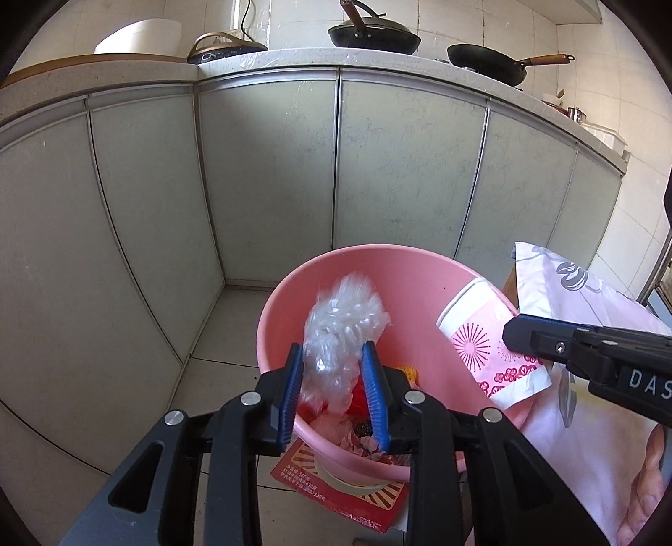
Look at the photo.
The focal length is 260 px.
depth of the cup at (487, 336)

I'd estimate 5.0 inches.

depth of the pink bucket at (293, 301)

I'd estimate 8.8 inches.

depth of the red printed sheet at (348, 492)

I'd estimate 10.2 inches.

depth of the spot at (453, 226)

I'd estimate 27.9 inches.

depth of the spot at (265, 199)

I'd estimate 26.9 inches.

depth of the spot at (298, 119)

I'd estimate 21.3 inches.

